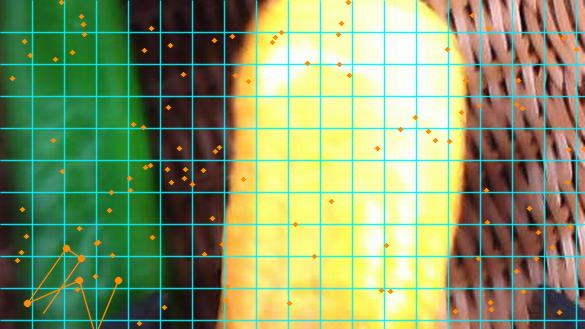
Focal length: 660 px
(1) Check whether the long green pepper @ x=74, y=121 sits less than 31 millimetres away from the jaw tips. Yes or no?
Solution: No
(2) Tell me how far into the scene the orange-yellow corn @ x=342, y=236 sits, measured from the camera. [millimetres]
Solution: 122
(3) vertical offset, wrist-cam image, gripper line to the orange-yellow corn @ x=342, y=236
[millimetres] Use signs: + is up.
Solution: +13
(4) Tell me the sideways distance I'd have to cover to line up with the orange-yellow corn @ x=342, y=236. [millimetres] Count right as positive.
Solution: -3
